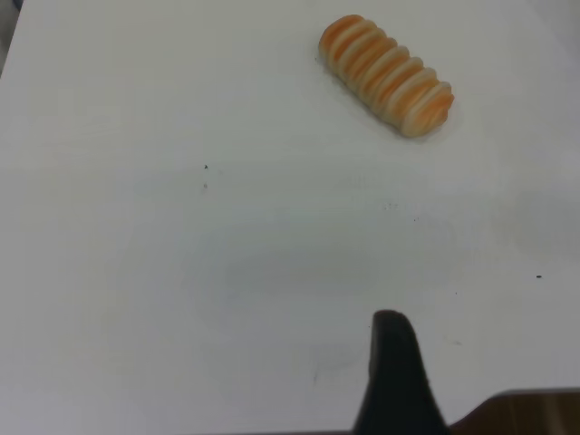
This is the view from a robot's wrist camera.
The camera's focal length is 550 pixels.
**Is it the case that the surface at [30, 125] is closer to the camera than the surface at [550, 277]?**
nope

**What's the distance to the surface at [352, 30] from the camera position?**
52.5 centimeters

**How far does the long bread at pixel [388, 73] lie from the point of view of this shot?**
50.1 centimeters

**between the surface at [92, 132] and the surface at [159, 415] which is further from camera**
the surface at [92, 132]

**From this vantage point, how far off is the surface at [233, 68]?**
55.4 centimeters

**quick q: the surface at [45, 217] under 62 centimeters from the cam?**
yep

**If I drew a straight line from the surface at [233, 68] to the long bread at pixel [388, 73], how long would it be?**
15.6 centimeters

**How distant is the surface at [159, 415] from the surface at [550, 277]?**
32.2 centimeters

